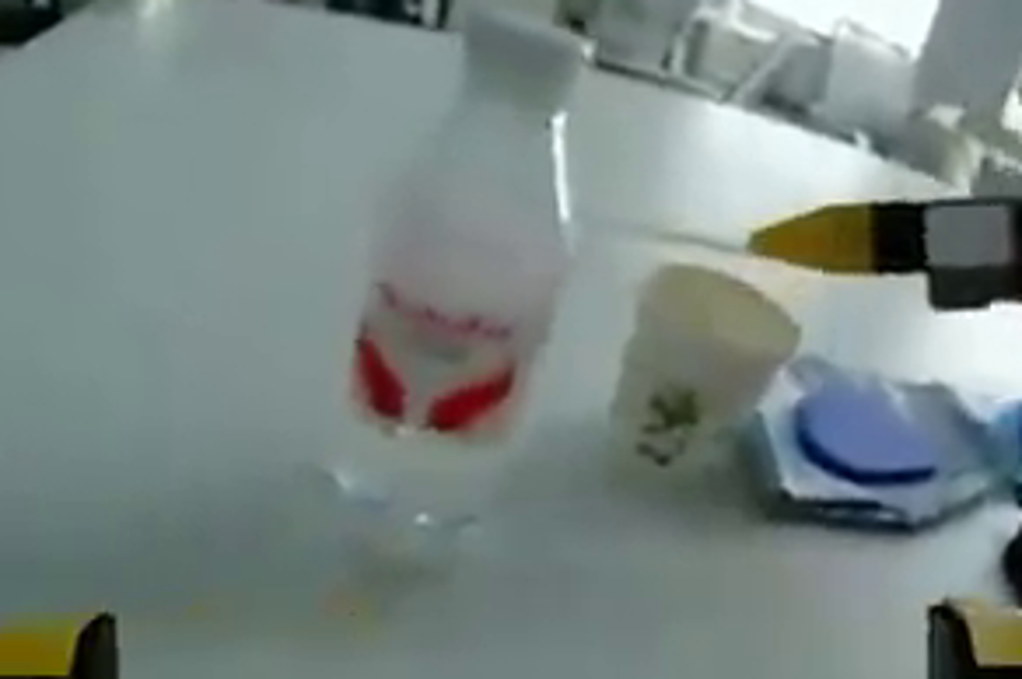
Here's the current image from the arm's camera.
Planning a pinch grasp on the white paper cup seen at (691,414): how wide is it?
5.7 cm
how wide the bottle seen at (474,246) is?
4.9 cm
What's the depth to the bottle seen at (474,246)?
18.6 cm
